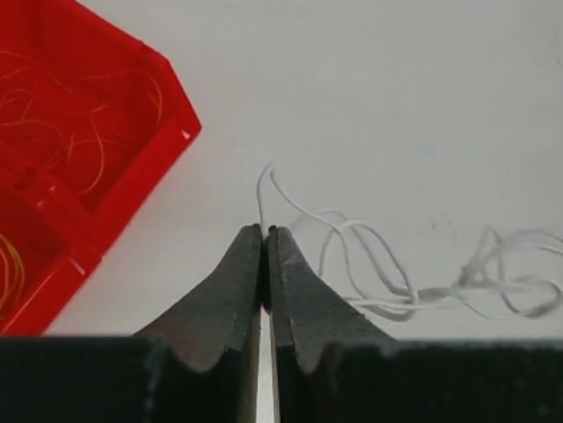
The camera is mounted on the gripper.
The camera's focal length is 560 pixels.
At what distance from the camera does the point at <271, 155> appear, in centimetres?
Approximately 46 cm.
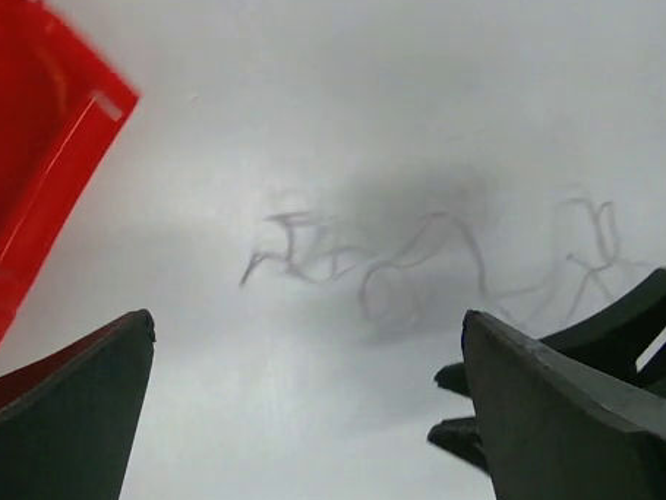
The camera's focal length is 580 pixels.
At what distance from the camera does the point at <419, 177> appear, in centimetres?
Approximately 37 cm.
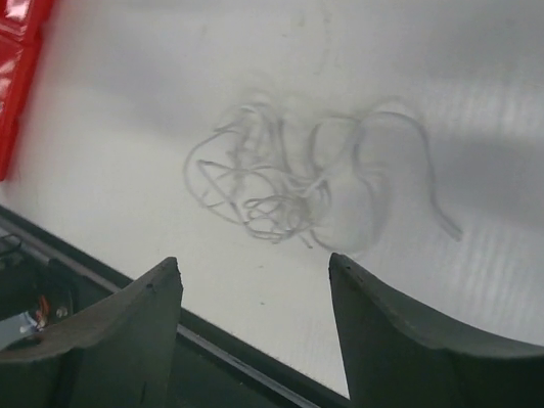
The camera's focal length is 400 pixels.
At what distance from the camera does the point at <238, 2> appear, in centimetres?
Approximately 26 cm.
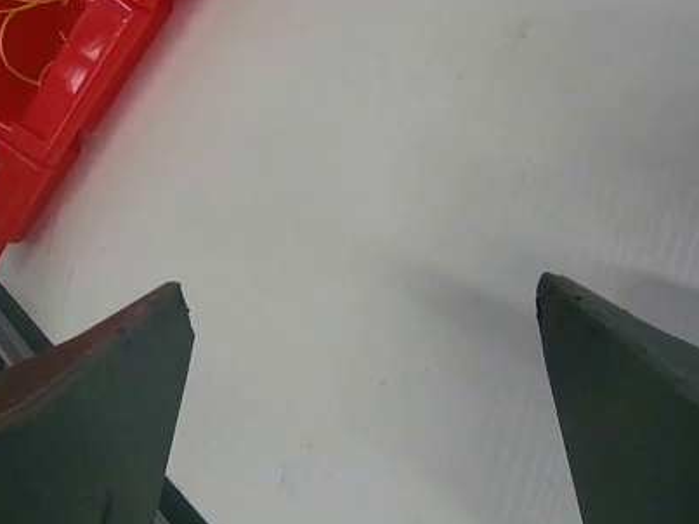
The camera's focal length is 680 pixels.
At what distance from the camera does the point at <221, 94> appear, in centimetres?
Approximately 32 cm.
